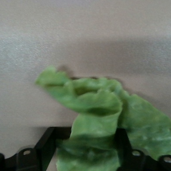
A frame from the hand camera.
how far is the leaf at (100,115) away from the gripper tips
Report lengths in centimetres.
4.6 cm
